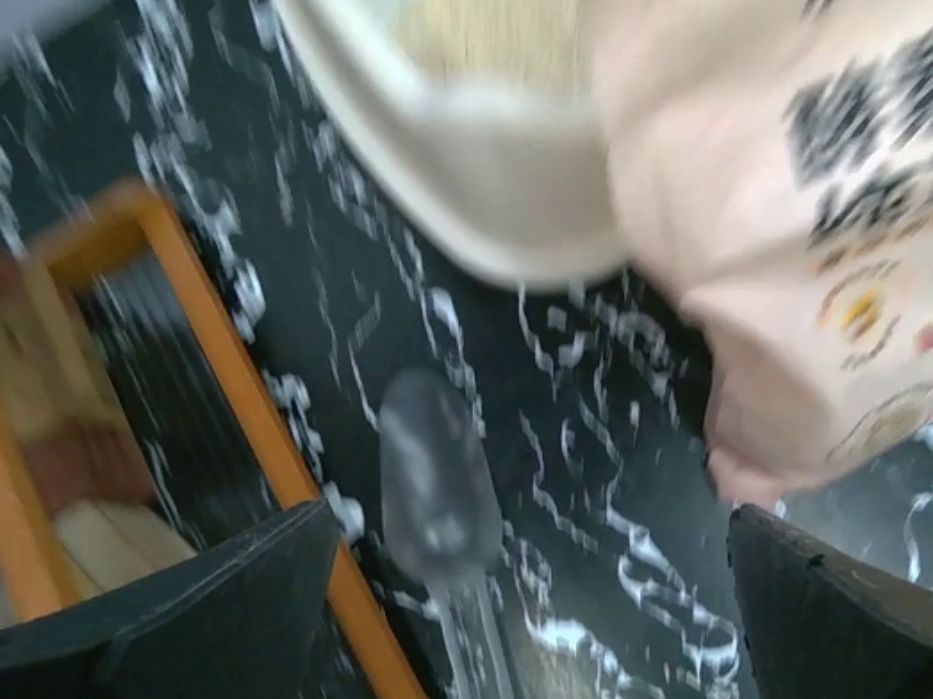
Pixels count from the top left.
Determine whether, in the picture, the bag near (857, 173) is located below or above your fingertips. Above
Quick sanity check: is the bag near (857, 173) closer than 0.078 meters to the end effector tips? No
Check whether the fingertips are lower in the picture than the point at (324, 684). No
